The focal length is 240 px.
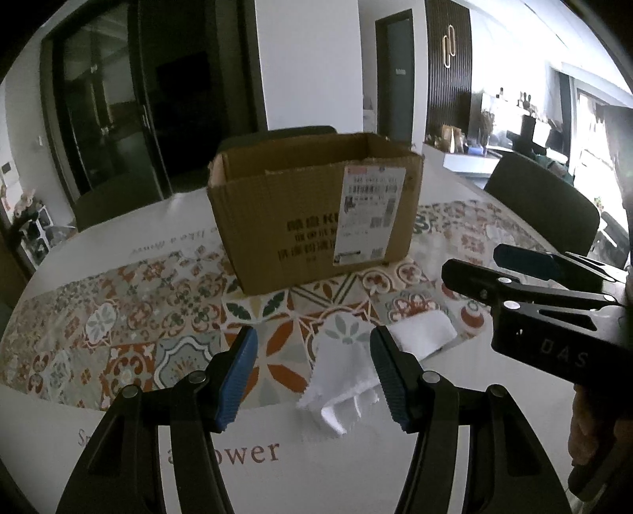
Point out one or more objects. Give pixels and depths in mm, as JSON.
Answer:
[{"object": "crumpled white cloth", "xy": [340, 380], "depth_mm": 207}]

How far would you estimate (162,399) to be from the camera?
0.214 feet

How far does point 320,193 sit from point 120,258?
17.57 inches

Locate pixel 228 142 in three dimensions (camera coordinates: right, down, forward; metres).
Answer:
(-0.249, -0.368, 0.612)

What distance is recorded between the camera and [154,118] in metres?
1.07

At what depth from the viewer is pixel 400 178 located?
242 millimetres

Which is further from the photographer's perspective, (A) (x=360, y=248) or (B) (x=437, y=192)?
(B) (x=437, y=192)

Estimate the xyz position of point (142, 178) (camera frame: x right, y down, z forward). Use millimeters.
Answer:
(-528, -279, 575)

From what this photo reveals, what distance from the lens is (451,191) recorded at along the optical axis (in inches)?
20.01

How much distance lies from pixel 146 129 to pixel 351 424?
1.73 metres

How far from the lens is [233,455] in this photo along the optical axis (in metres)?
0.16

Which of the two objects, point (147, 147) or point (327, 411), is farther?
point (147, 147)

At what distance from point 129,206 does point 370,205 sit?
2.402 ft

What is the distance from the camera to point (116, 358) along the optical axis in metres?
0.23

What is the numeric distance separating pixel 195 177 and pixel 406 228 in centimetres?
159.1

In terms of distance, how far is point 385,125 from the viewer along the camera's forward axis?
120.21 inches

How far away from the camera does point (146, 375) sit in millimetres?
217

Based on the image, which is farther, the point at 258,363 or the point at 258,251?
the point at 258,251
